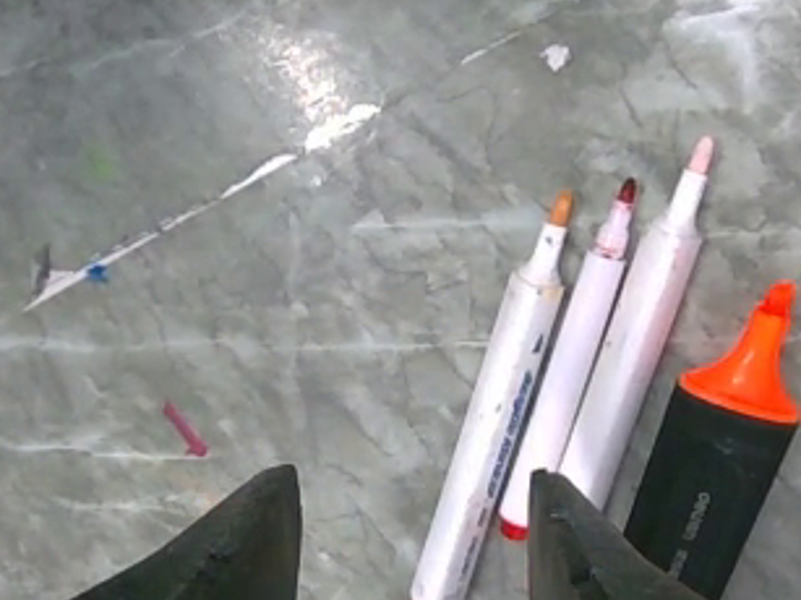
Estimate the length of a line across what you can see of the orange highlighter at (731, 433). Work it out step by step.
Physical span ≈ 2.6 cm
Opposite edges: (669, 406), (782, 455)
Span in pixels = √((782 - 669)² + (455 - 406)²) = 123 px
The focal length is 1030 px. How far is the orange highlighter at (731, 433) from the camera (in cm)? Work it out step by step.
Distance from the camera = focal length × physical span / span in pixels = 1030 × 2.6 / 123 = 21.8 cm
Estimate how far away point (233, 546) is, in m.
0.112
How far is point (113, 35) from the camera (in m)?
0.241
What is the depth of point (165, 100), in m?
0.242
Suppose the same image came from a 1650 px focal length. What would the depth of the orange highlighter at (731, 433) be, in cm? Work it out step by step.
Distance from the camera = focal length × physical span / span in pixels = 1650 × 2.6 / 123 = 34.9 cm
